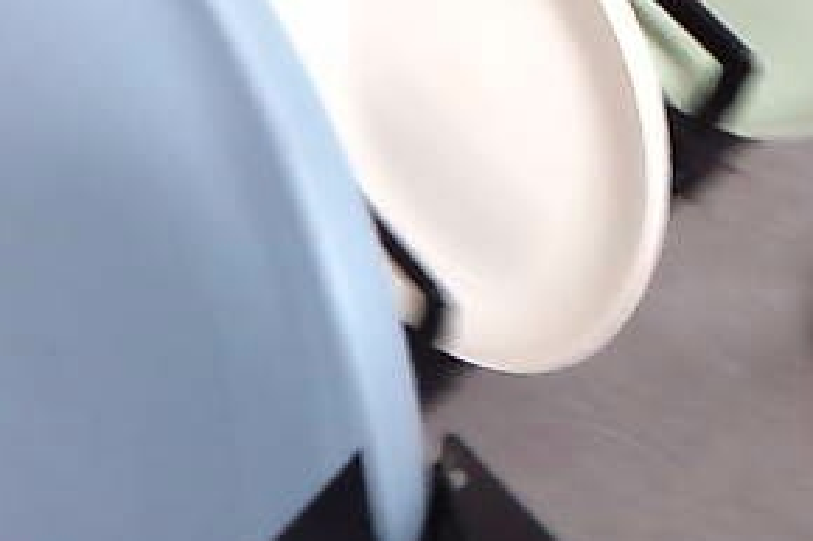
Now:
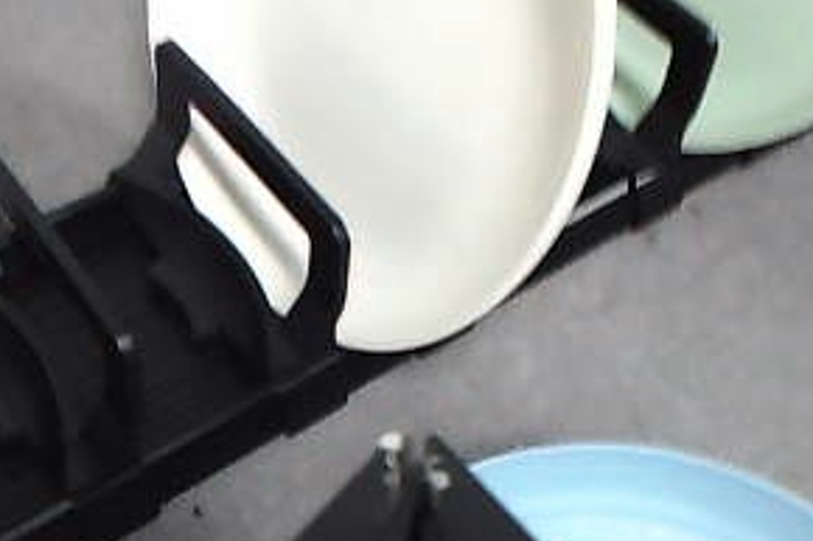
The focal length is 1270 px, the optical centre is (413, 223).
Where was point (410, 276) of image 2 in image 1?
[500, 306]
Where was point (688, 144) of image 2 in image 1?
[733, 132]
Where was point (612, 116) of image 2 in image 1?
[666, 100]
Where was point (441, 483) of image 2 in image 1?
on the gripper
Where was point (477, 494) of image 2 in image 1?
on the gripper
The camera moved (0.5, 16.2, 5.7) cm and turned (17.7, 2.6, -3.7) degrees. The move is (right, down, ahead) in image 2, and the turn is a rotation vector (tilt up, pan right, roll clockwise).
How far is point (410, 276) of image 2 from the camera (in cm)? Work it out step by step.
In image 1: (500, 306)
Lens distortion: small
Without the rotation = (500, 306) rotated by (-17.7, -2.6, 3.7) degrees = (427, 725)
Parallax in y = 725 - 276 = 449 px
Pixels from centre = 725 - 223 = 502 px
Depth = (focal length × move down - pixels from centre × move ahead) / parallax = (1270 × 16.2 - 502 × 5.7) / 449 = (20574 - 2861.4) / 449 = 17712.6 / 449 = 39.4 cm
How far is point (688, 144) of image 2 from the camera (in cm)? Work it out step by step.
In image 1: (733, 132)
Lens distortion: small
Without the rotation = (733, 132) rotated by (-17.7, -2.6, 3.7) degrees = (673, 549)
Parallax in y = 549 - 144 = 405 px
Pixels from centre = 549 - 223 = 326 px
Depth = (focal length × move down - pixels from centre × move ahead) / parallax = (1270 × 16.2 - 326 × 5.7) / 405 = (20574 - 1858.2) / 405 = 18715.8 / 405 = 46.2 cm
